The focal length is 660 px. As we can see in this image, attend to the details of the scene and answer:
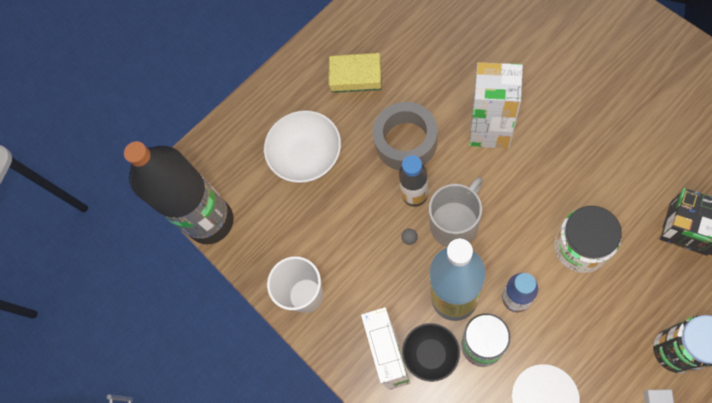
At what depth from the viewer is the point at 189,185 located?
3.199ft

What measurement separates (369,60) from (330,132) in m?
0.156

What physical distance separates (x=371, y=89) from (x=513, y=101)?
314 millimetres

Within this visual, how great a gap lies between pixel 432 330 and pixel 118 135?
1664 millimetres

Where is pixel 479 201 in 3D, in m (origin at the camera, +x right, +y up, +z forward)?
(0.194, -0.001, 1.045)

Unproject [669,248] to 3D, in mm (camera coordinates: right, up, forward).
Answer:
(508, -77, 1073)

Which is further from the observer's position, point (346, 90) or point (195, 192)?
point (346, 90)

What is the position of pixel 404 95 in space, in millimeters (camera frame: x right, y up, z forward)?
(89, 195, 1220)

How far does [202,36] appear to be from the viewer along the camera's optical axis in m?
2.441

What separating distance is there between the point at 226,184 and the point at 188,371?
1043mm

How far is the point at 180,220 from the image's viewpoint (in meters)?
1.036

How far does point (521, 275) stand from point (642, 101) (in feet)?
1.409

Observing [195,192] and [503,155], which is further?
[503,155]

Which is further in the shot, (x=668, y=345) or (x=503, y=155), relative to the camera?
(x=503, y=155)

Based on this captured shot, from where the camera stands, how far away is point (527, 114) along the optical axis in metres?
1.179

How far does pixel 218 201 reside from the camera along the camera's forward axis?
1101 millimetres

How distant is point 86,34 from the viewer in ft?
8.223

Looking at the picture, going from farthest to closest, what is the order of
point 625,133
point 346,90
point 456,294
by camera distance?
point 346,90
point 625,133
point 456,294

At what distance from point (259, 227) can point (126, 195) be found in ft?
4.124

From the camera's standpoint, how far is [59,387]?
2.073 meters

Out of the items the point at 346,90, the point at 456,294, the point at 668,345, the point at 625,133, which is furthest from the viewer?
the point at 346,90

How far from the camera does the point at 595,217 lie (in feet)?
3.311

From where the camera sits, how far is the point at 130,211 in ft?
7.356
